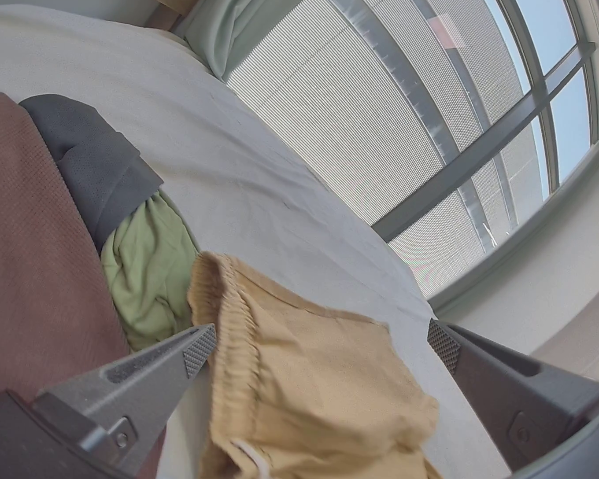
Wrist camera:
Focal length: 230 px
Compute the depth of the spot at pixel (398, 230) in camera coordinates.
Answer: 140.9 centimetres.
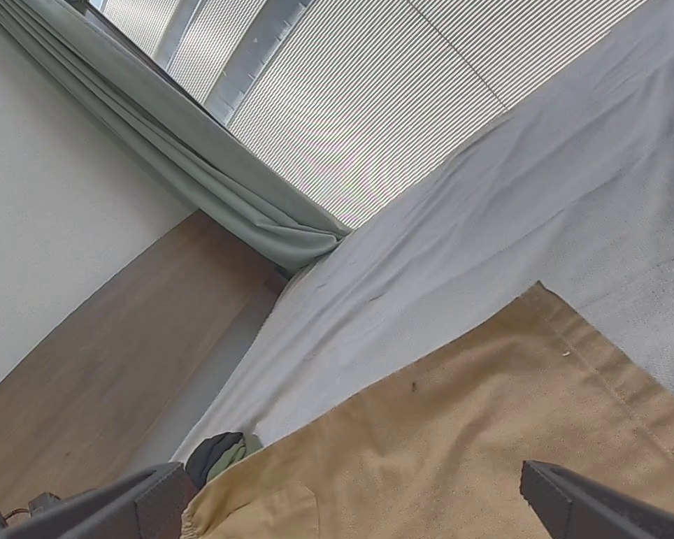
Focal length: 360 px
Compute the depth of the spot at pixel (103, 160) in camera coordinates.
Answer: 124.2 centimetres.
